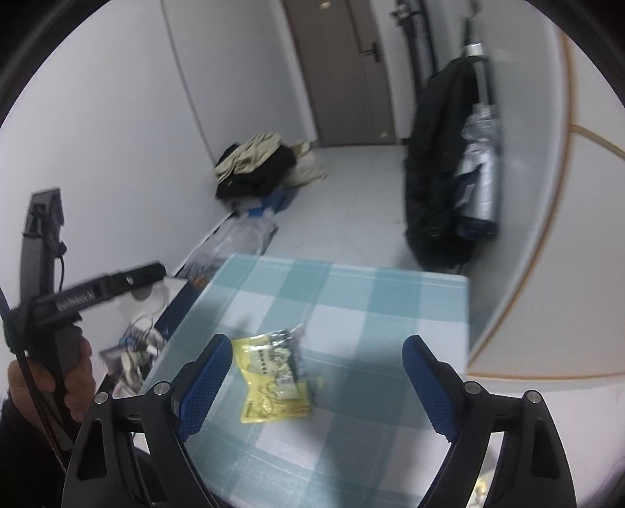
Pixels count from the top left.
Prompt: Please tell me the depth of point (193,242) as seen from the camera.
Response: About 120.8 cm.

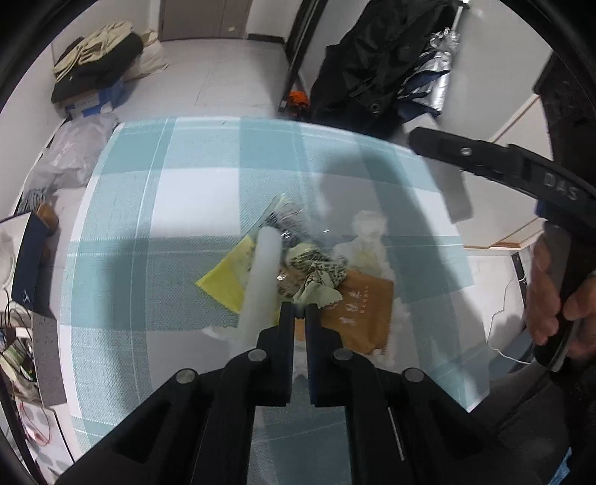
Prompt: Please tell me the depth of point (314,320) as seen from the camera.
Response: About 10.1 cm.

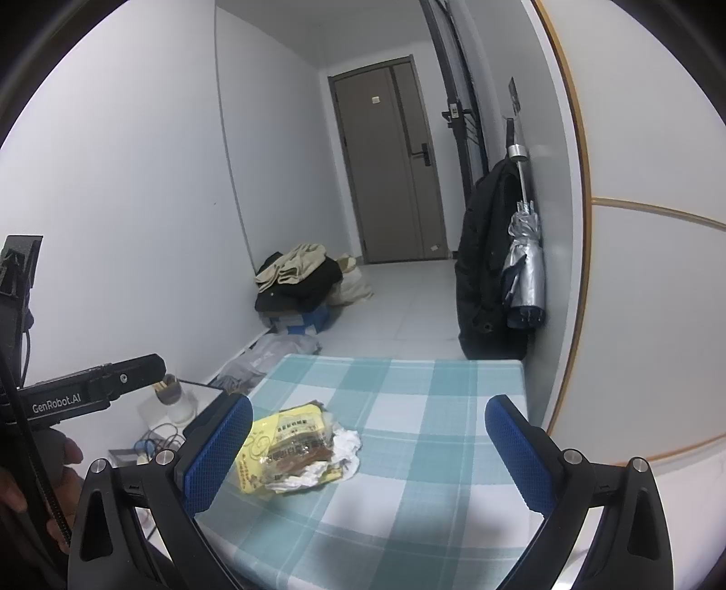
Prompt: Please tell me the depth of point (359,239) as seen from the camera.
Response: About 269.4 cm.

